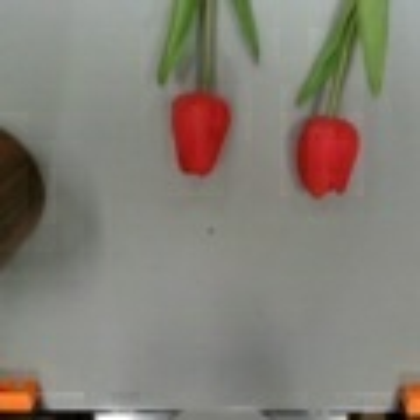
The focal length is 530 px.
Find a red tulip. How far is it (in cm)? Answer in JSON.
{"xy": [327, 148], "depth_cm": 29.1}
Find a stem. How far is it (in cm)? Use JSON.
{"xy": [208, 26], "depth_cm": 29.0}
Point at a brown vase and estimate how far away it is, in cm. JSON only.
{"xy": [22, 190], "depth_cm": 29.8}
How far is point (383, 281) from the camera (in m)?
0.351
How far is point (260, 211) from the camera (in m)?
0.333
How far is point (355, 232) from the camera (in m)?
0.338
